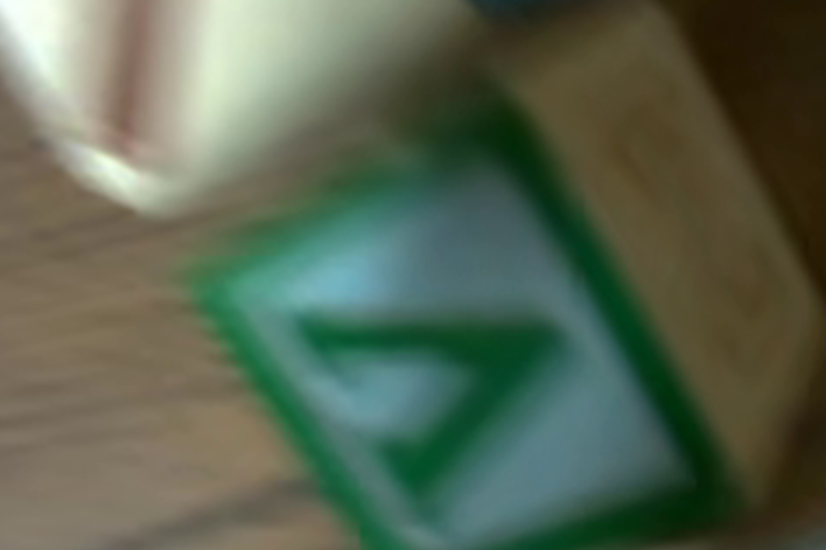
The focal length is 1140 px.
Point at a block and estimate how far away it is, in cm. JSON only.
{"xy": [519, 320], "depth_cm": 7.0}
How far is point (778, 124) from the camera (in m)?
0.090
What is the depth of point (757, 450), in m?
0.077
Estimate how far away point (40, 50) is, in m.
0.072
